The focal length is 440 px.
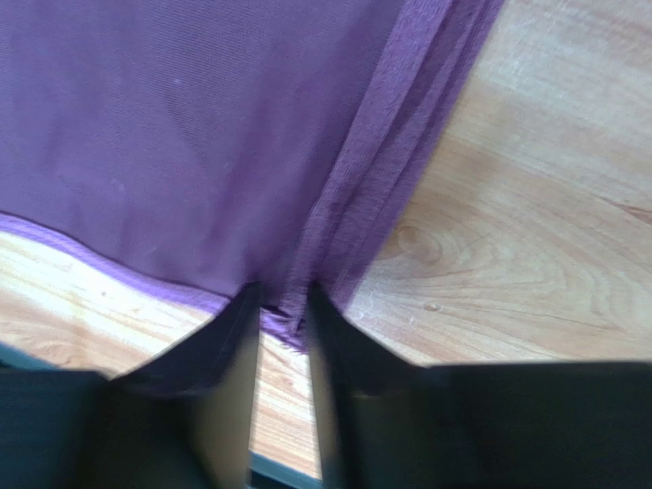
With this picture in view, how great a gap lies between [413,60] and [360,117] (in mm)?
18

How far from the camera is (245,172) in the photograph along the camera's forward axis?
12.9cm

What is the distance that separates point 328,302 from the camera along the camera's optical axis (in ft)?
0.405

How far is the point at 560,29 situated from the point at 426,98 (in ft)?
0.096

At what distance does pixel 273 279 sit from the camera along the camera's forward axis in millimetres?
148

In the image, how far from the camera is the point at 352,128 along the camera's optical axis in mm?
114

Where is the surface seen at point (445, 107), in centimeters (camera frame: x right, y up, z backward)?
(2.8, 3.3, -10.8)

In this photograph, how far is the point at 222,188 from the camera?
0.134m

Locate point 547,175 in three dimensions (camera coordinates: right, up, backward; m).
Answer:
(0.055, 0.017, -0.114)

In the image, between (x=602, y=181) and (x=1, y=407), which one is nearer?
(x=1, y=407)

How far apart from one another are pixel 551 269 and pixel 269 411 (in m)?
0.139

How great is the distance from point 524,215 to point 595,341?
5.3 centimetres

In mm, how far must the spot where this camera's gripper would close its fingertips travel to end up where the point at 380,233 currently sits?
40

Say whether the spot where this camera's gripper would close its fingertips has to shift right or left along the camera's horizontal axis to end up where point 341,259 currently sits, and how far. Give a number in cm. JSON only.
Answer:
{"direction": "right", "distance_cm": 1.9}

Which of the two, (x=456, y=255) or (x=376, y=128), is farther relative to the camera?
(x=456, y=255)

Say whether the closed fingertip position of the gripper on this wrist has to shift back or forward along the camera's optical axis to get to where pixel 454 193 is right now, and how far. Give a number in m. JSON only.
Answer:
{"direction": "back", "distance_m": 0.027}

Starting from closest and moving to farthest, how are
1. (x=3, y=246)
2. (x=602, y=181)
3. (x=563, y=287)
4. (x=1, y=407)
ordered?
(x=1, y=407) → (x=602, y=181) → (x=563, y=287) → (x=3, y=246)

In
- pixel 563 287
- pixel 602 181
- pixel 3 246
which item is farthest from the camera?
pixel 3 246

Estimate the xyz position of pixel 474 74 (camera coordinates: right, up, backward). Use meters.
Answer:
(0.034, 0.039, -0.103)

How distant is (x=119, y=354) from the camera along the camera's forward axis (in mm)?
206

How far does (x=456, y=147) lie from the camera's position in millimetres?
114

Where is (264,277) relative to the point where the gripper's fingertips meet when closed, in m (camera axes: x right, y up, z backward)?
(-0.007, 0.005, -0.001)

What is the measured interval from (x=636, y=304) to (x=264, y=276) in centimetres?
11.1

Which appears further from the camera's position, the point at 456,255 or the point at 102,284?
the point at 102,284

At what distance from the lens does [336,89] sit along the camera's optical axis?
0.109m

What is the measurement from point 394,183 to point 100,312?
5.76 inches

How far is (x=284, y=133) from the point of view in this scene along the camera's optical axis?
0.119 metres
